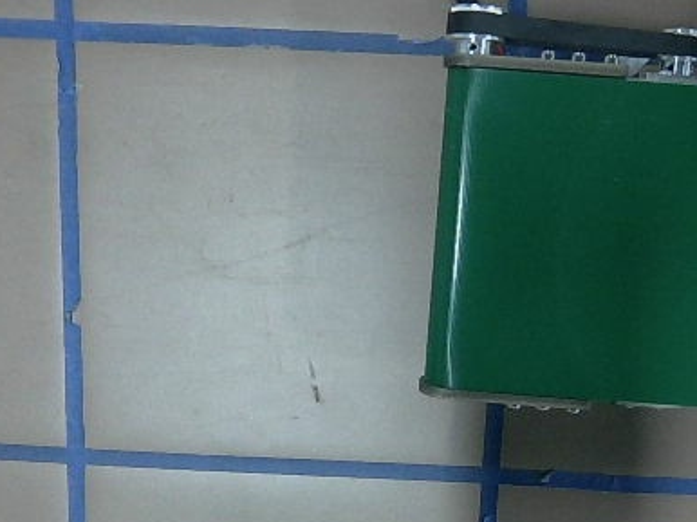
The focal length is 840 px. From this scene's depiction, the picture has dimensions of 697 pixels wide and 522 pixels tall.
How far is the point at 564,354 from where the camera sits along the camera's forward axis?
0.384m

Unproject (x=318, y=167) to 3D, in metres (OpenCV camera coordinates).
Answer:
(-0.016, -0.051, 0.459)

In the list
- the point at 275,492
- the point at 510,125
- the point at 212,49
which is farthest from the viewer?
the point at 275,492

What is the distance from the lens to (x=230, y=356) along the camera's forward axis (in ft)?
1.572

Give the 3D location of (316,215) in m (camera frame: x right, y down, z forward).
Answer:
(-0.017, -0.025, 0.463)

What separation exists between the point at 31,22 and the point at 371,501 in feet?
1.054

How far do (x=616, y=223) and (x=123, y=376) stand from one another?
286mm

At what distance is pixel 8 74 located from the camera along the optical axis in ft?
1.532

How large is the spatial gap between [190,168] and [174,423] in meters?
0.146

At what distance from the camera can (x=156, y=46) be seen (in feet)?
1.500

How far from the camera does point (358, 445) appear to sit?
1.574 ft

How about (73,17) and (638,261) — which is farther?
(73,17)

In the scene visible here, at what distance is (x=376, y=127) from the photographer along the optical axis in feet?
1.485

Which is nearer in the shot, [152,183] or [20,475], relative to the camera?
[152,183]

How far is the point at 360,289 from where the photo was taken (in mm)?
466

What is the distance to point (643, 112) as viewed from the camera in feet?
1.208

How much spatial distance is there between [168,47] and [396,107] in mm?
124

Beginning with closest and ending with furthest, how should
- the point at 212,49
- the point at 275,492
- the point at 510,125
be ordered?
the point at 510,125, the point at 212,49, the point at 275,492

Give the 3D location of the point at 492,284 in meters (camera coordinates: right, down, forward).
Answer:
(0.067, 0.011, 0.385)

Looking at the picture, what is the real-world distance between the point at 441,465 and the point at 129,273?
8.14 inches

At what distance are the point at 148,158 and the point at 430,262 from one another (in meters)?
0.163

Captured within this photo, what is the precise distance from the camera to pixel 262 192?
46.3cm

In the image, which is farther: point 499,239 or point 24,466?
point 24,466
